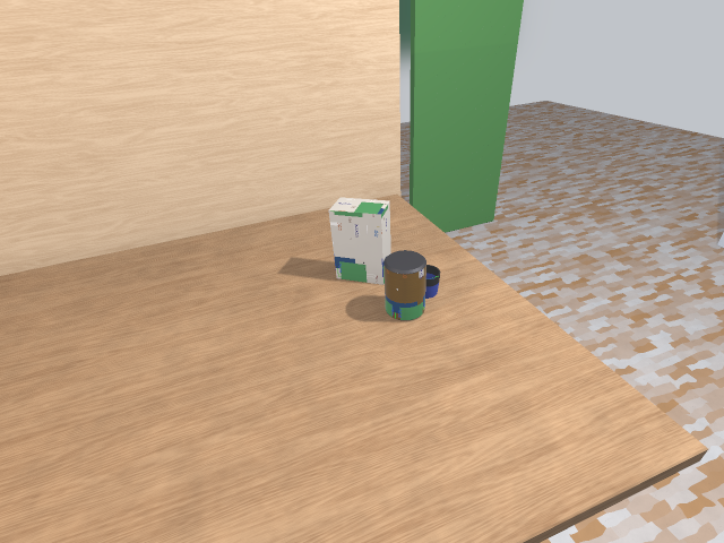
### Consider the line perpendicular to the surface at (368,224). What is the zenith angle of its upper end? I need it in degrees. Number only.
90

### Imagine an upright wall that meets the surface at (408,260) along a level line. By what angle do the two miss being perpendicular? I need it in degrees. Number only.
0

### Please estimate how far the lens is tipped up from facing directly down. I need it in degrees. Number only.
57

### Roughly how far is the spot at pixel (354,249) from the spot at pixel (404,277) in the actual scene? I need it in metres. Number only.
0.163

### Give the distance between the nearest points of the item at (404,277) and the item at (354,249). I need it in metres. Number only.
0.053

